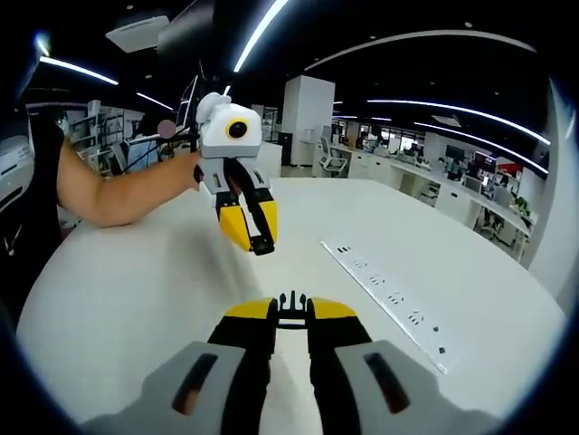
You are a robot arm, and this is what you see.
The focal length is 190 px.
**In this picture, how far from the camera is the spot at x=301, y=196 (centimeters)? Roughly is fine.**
55 centimeters.

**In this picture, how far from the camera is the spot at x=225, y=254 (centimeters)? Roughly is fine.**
28 centimeters.

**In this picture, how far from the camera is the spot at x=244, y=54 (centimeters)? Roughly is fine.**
272 centimeters.

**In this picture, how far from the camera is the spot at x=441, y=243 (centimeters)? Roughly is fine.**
35 centimeters.

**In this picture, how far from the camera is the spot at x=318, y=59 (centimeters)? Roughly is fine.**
299 centimeters.

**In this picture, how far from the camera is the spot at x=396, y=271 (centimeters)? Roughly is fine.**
26 centimeters.

